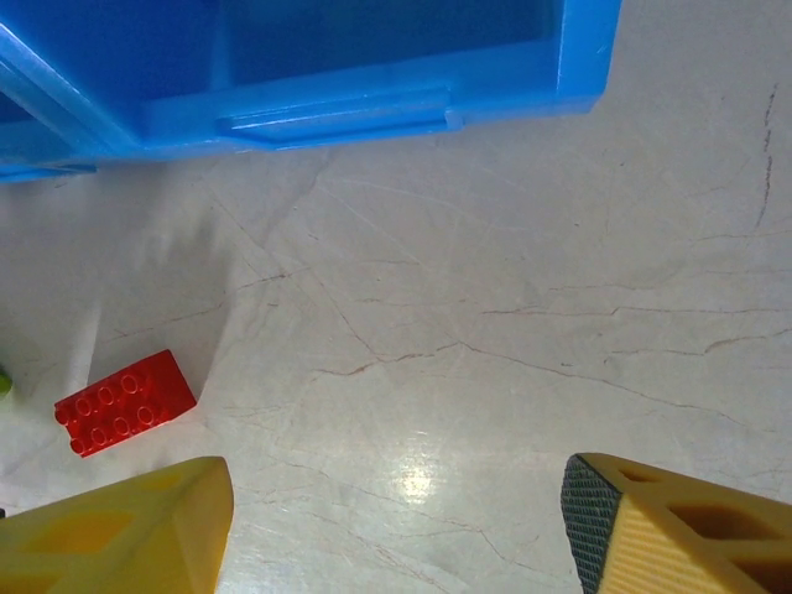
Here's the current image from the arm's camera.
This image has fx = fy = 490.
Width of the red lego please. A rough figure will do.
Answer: 31mm
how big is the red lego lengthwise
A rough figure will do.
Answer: 64mm
